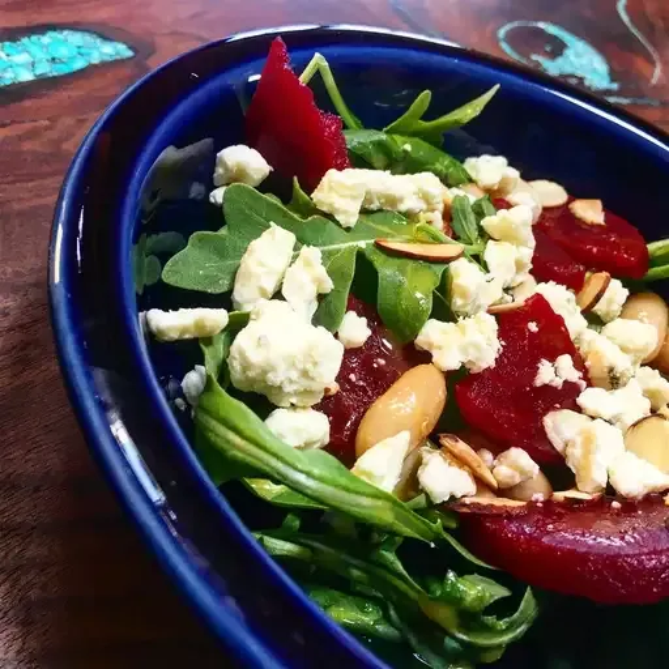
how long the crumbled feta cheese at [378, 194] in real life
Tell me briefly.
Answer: around 0.030 m
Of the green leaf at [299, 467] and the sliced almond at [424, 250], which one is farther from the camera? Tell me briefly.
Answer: The sliced almond, by depth.
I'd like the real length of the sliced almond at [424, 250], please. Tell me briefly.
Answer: Maybe 0.019 m.
